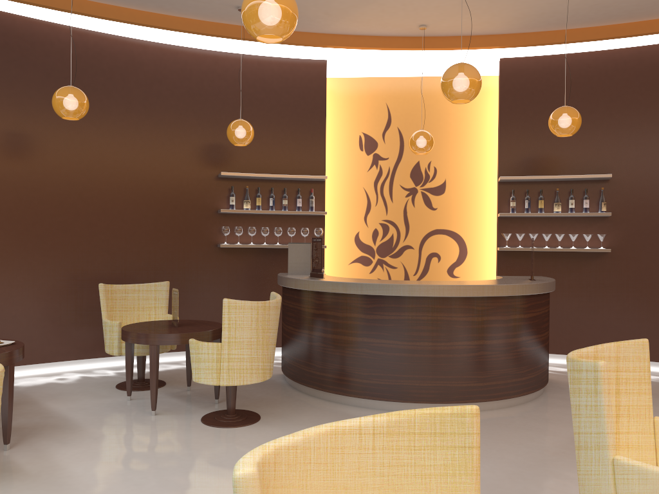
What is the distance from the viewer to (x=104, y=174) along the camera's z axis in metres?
6.50

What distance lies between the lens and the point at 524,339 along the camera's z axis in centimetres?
512

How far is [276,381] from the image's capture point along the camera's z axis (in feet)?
19.3

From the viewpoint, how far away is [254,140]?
720 cm

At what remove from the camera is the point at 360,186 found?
26.6 ft

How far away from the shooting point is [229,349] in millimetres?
4277

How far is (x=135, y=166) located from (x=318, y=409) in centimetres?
364

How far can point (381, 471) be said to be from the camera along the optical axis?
145cm

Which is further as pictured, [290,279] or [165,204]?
[165,204]

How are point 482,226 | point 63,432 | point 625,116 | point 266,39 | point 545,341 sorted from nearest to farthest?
point 266,39 < point 63,432 < point 545,341 < point 625,116 < point 482,226

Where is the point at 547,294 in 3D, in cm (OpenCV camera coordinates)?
(210, 46, 550)

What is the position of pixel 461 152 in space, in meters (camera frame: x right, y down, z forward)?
(1.85, -1.33, 7.99)

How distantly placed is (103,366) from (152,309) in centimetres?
112

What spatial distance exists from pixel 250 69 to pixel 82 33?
6.36 ft

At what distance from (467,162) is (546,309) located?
122 inches

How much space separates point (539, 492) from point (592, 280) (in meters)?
4.21

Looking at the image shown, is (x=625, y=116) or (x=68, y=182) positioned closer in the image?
(x=68, y=182)

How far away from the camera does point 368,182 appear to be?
809 centimetres

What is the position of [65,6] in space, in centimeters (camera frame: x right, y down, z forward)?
(-277, -252, 598)

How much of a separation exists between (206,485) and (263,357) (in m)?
1.22

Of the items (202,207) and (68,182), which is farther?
(202,207)

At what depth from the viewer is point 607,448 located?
2.07 meters

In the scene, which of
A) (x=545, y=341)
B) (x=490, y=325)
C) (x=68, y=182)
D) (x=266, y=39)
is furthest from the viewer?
(x=68, y=182)
